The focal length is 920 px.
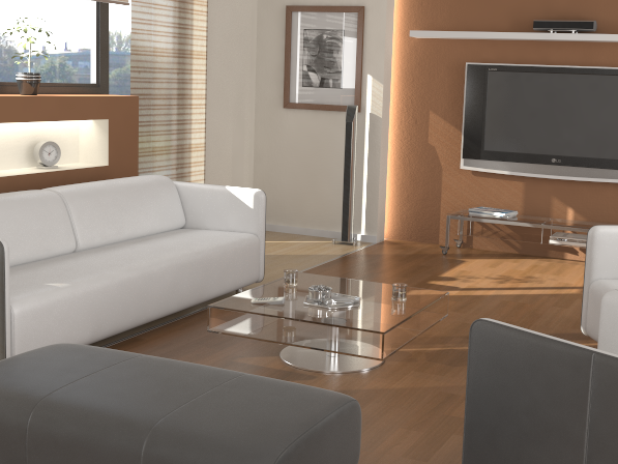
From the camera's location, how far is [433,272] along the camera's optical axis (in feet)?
22.0

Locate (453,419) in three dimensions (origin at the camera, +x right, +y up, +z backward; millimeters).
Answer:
(602, -779, -3801)

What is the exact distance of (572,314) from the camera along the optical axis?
559 cm

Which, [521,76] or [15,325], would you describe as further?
[521,76]

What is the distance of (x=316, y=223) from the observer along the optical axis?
8.09 m

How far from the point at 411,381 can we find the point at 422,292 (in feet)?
2.04

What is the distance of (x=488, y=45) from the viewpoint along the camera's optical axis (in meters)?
7.44

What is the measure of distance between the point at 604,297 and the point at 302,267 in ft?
11.9

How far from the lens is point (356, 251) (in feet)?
24.4

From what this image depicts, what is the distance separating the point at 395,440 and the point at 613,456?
1.21 metres

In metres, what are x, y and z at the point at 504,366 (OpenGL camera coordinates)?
(0.59, -0.41, -2.77)

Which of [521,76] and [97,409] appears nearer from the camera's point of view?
[97,409]

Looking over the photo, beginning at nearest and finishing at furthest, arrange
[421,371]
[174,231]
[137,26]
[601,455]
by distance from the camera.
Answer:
[601,455], [421,371], [174,231], [137,26]

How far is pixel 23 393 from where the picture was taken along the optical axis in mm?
3048

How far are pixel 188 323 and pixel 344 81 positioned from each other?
3308mm

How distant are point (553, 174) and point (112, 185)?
3.56 metres

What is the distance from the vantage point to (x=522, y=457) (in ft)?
9.00

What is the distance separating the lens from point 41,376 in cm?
318

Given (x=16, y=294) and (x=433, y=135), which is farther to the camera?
(x=433, y=135)

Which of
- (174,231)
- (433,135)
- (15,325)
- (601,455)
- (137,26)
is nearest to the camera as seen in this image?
(601,455)

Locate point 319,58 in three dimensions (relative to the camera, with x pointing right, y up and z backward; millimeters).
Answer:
(90, 1490, -7859)

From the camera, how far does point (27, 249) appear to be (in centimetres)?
487

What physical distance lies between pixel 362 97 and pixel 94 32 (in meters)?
2.30
